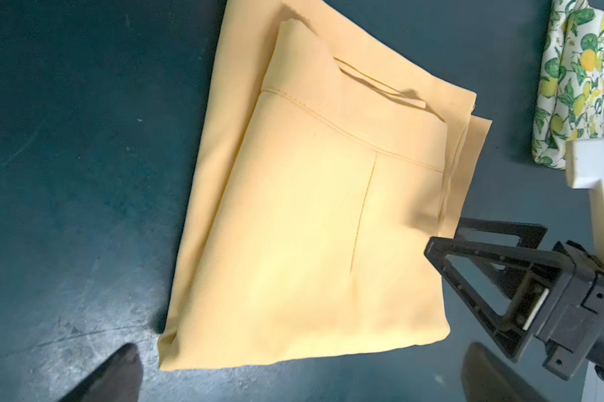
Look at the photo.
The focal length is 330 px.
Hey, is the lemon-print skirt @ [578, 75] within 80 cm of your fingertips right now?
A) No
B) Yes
B) Yes
